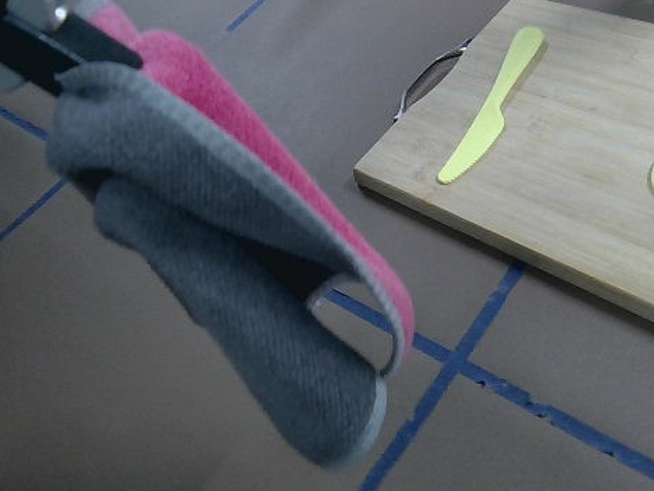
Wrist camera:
Q: Is the gap between the camera and the surface at 64,232 smaller than 26 cm? Reply YES or NO.
A: NO.
Q: What's the depth of the surface at 649,398 in this frame, in cm? Roughly is fine.
A: Seen from the camera, the surface at 649,398 lies at a depth of 37 cm.
Q: Calculate the distance from the surface at 607,415 to the surface at 117,259. In cm, please. Roughly is fine.
A: The surface at 117,259 lies at a distance from the surface at 607,415 of about 37 cm.
Q: Say the depth of the surface at 607,415. In cm, please. Roughly is fine.
A: The distance between the lens and the surface at 607,415 is 37 cm.
